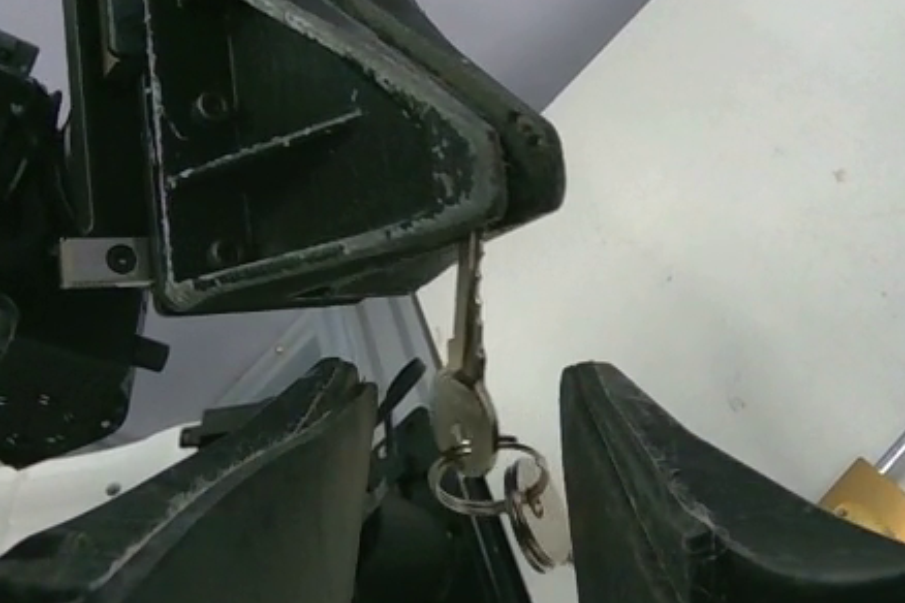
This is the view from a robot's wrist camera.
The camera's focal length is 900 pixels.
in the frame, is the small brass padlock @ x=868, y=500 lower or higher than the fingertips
In the frame, the small brass padlock @ x=868, y=500 appears lower than the fingertips.
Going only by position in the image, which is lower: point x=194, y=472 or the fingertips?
In the image, point x=194, y=472 appears lower than the fingertips.
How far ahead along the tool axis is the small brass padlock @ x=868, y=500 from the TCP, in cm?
6.5 centimetres or so.
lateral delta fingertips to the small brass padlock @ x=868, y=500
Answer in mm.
148 millimetres to the right, approximately.
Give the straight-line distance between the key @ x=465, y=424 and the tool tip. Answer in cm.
Approximately 0.8 centimetres.
